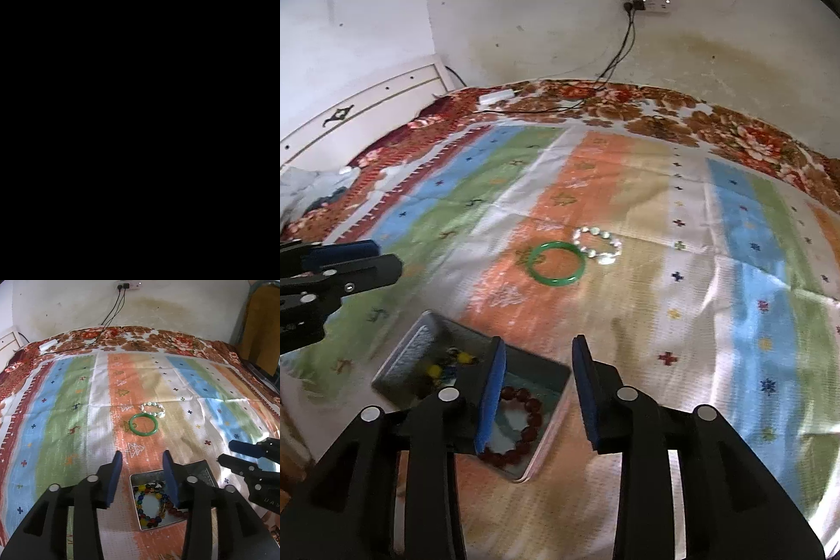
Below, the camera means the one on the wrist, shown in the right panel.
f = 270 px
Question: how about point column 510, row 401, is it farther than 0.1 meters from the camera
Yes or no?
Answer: Yes

